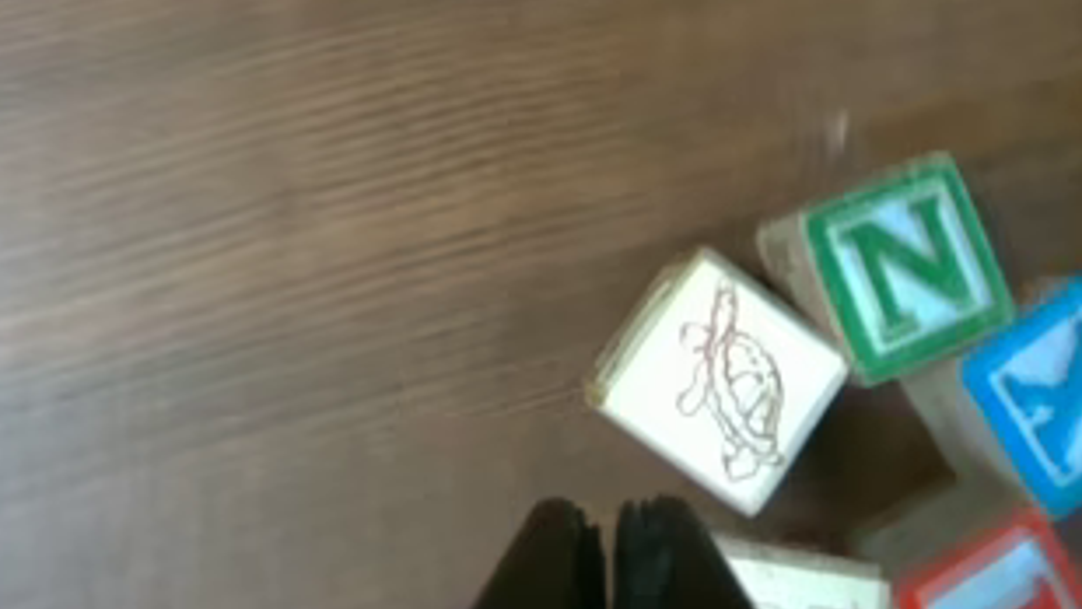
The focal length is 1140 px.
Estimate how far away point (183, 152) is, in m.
0.206
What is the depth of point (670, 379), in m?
0.181
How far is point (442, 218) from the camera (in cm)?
21.0
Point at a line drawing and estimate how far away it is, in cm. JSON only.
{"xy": [733, 390], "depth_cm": 18.2}
